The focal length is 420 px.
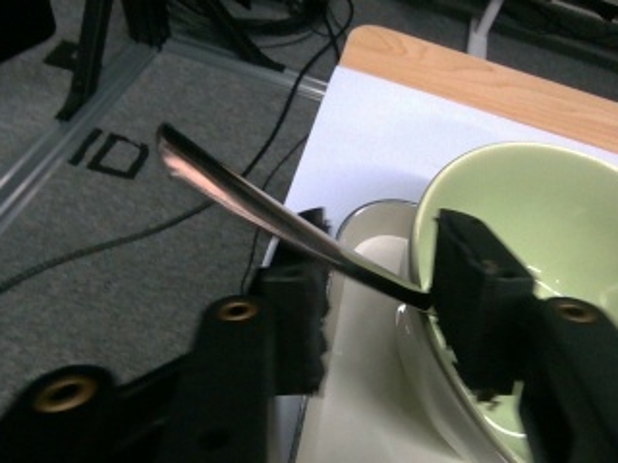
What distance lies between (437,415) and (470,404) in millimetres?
28

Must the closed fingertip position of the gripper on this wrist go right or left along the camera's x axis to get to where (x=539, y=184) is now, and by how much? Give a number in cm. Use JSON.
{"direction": "right", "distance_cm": 7.0}

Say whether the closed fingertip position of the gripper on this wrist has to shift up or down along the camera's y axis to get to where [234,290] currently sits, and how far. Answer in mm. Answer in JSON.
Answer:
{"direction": "down", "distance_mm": 108}

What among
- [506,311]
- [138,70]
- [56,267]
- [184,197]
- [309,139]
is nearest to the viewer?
[506,311]

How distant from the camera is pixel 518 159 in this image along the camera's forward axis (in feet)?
0.481

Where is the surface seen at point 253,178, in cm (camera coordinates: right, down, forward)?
(-12.5, -12.3, 99.0)

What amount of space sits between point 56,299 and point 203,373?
85.2 cm

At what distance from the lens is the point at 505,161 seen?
14.6 centimetres

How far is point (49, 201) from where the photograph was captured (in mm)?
889

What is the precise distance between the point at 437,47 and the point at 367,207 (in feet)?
0.711

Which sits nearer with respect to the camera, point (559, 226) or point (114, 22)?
point (559, 226)

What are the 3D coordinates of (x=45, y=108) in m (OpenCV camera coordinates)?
(-0.606, -0.283, 1.014)

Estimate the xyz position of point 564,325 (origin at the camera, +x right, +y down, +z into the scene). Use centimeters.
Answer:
(3.7, 1.4, 5.8)

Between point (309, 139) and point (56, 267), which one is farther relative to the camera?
point (56, 267)

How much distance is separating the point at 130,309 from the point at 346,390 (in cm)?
73.2

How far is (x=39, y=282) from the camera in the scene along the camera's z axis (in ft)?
2.620

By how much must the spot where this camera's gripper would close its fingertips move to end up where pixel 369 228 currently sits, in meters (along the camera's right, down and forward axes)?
(0.009, -0.009, 0.075)

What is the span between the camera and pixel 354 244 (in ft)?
0.606

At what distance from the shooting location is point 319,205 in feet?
0.656

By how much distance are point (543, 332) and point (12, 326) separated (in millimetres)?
890

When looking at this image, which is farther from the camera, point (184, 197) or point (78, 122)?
point (78, 122)

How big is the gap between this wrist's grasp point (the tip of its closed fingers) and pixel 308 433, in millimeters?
71

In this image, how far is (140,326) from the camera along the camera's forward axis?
78.2cm

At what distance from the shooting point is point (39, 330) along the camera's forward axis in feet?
2.480

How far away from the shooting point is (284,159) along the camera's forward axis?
103.3cm

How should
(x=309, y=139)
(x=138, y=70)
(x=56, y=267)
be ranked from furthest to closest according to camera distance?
(x=138, y=70)
(x=56, y=267)
(x=309, y=139)

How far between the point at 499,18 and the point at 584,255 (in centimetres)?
173.1
